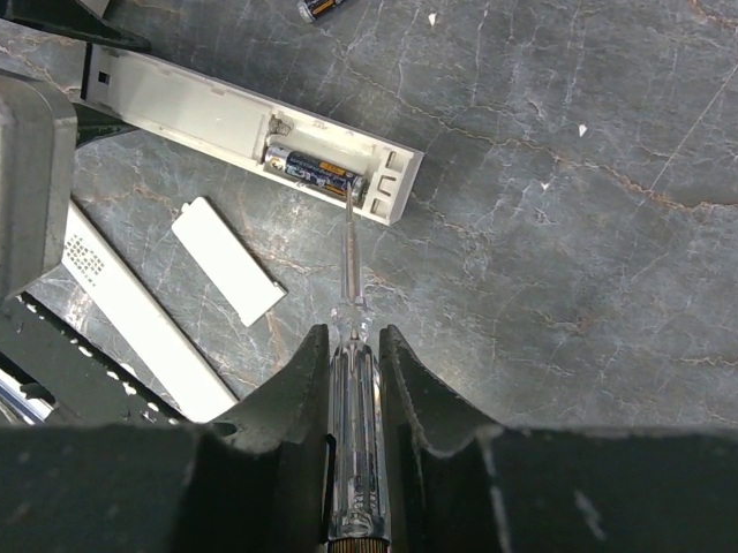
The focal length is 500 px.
Tell me which of the spot at column 603, row 363 and the spot at column 277, row 457 sits nearer to the lens.
the spot at column 277, row 457
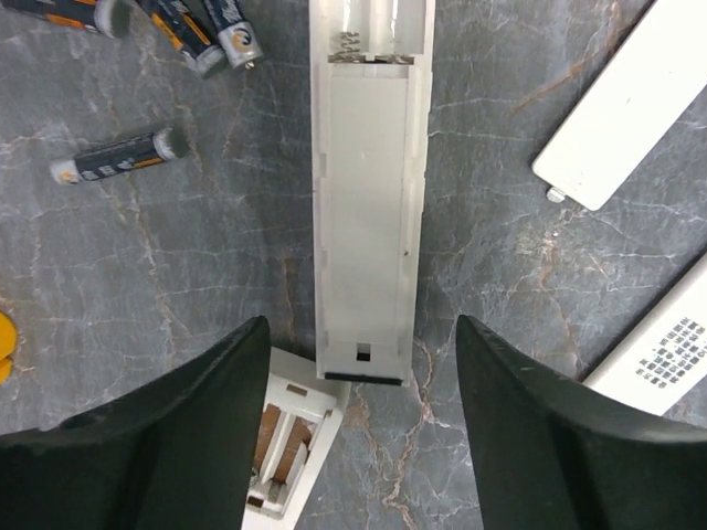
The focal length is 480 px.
Tell me which of the spot at column 312, row 252 and the spot at column 494, row 479 sits nearer to the lens.
the spot at column 494, row 479
